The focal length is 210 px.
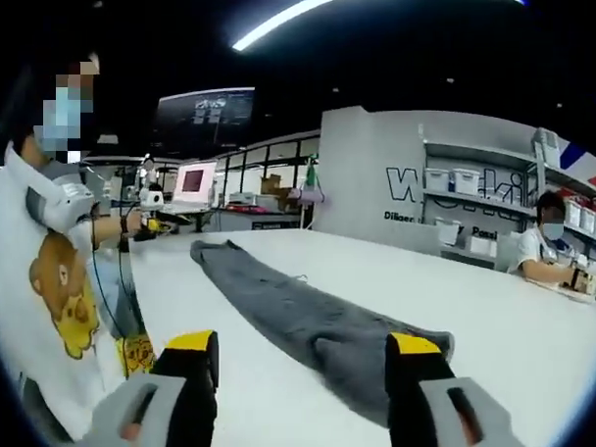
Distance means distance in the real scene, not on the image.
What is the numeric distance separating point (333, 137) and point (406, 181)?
1.323 m

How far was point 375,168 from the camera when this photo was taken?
2729mm

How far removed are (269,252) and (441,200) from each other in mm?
2447

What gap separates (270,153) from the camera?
15.896 ft

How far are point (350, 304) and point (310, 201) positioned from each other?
247.1cm

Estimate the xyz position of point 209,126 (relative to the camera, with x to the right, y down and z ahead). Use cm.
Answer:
(-44.6, -49.1, 88.6)

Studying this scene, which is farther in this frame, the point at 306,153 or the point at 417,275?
the point at 306,153

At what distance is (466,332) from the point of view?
0.807 ft

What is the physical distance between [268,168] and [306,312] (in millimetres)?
4884

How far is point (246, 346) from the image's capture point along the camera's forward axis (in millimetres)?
234

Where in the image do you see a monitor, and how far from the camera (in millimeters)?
(192, 185), 969 millimeters

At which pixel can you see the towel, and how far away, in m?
(302, 314), 0.299 m

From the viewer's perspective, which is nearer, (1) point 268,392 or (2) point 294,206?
(1) point 268,392

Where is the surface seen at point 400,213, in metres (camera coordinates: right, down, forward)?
(1.387, -0.154, 2.549)

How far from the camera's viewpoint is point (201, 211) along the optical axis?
2.879 ft

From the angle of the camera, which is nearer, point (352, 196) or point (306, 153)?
point (352, 196)

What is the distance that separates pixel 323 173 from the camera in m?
3.159

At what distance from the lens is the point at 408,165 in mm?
2458

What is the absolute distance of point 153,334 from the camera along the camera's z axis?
0.675ft
